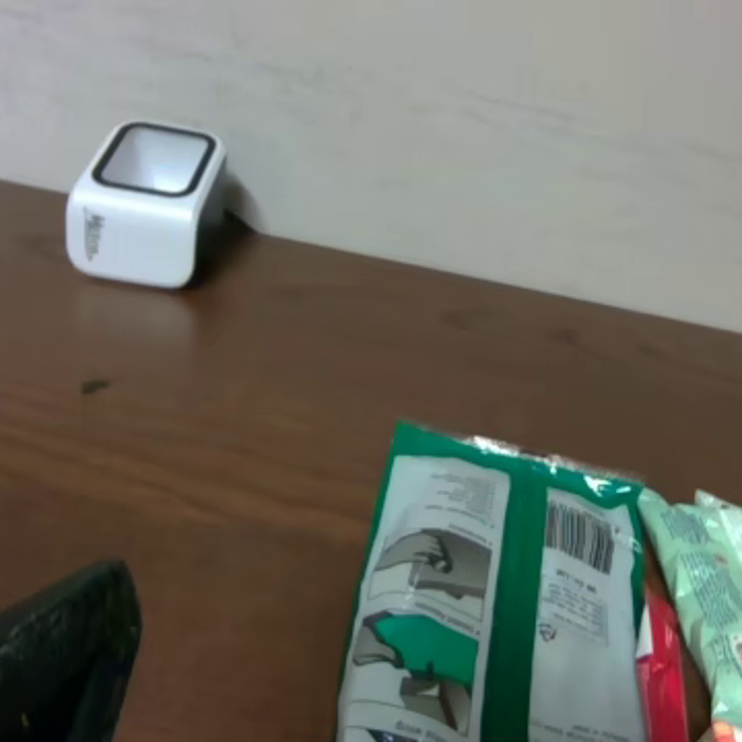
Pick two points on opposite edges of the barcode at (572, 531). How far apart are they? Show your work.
Actual size: about 3.5 cm
Edges: (546, 519), (611, 550)
Apparent size = sqrt((611 - 546)^2 + (550 - 519)^2) = 72 px
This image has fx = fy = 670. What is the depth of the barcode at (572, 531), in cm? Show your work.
Depth = focal length * actual size / apparent size = 670 * 3.5 / 72 = 32.6 cm
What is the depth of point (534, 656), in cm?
26.7
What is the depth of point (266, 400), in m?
0.404
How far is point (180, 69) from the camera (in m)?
0.549
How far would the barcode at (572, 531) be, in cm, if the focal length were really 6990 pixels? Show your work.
Depth = focal length * actual size / apparent size = 6990 * 3.5 / 72 = 339.8 cm
